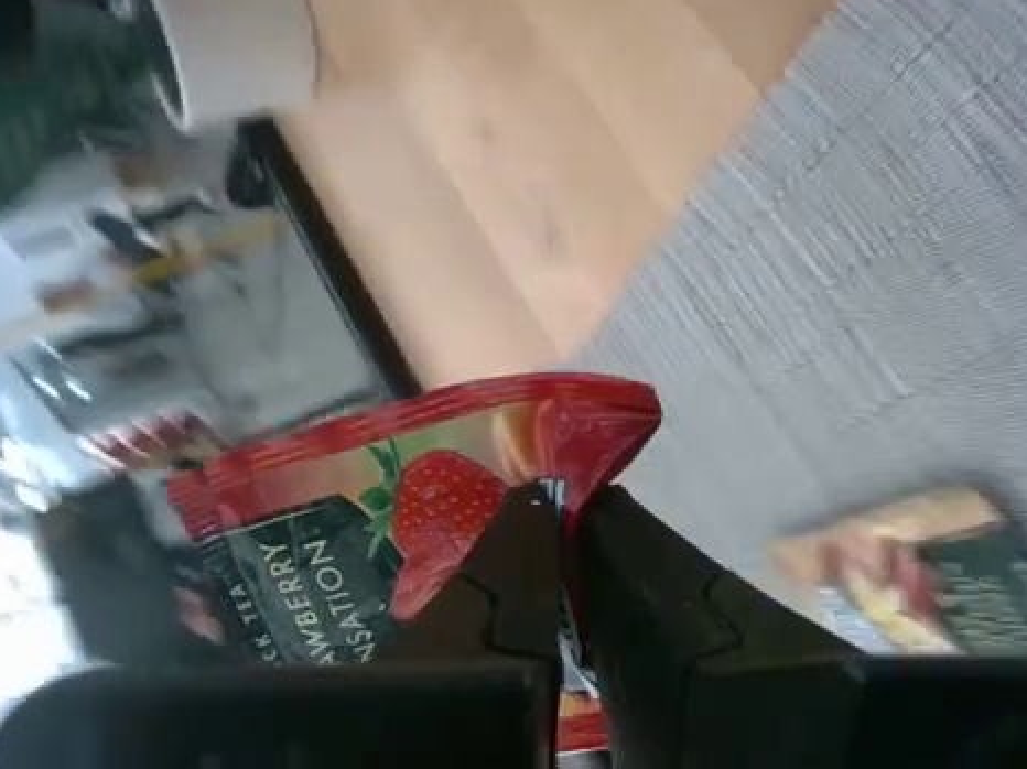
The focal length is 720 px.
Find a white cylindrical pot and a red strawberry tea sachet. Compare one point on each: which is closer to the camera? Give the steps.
White cylindrical pot: pixel (236, 71), depth ≈ 36.4 cm
Red strawberry tea sachet: pixel (336, 514), depth ≈ 11.3 cm
Compare the depths: 11.3 < 36.4
Closer to the camera: red strawberry tea sachet
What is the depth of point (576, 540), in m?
0.093
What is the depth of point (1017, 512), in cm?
14.9
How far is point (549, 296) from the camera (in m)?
0.277
